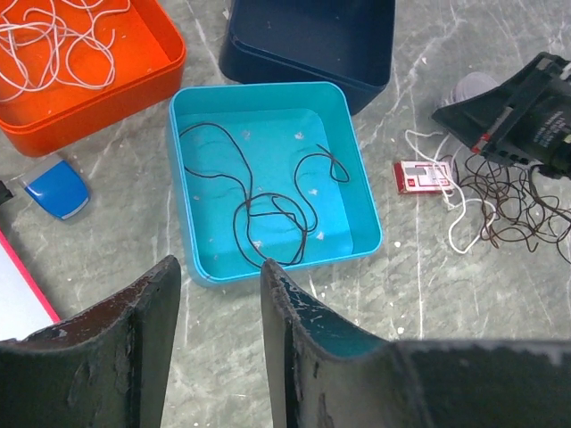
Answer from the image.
side offset the orange tray located at (x=56, y=115)	0.147 metres to the left
the navy bin located at (x=295, y=40) lateral position vs fingertips	0.077 metres to the right
the orange tray located at (x=56, y=115) distance from lens	0.324 metres
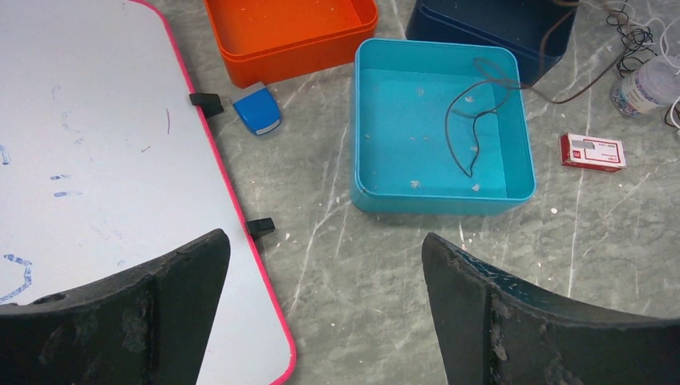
side offset the orange tray located at (x=317, y=46)	0.020 metres to the left
the blue eraser located at (x=256, y=107) lateral position vs fingertips	0.089 metres to the left
the orange tray located at (x=317, y=46) distance from lens	0.385 metres
